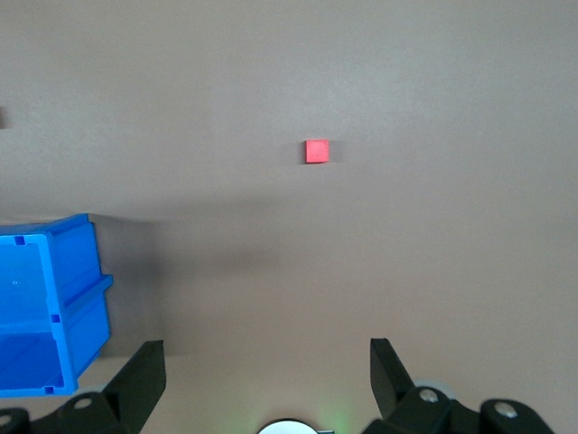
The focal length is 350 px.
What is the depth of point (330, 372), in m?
0.679
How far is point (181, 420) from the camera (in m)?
0.703
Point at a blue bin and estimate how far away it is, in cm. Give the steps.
Location: (52, 284)
Endpoints: (55, 221), (55, 394)
Apparent size = 394 - 221 = 173 px
Physical size: about 25.6 cm
Depth = focal length * physical size / apparent size = 350 * 25.6 / 173 = 51.8 cm
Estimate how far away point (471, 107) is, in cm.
57.6
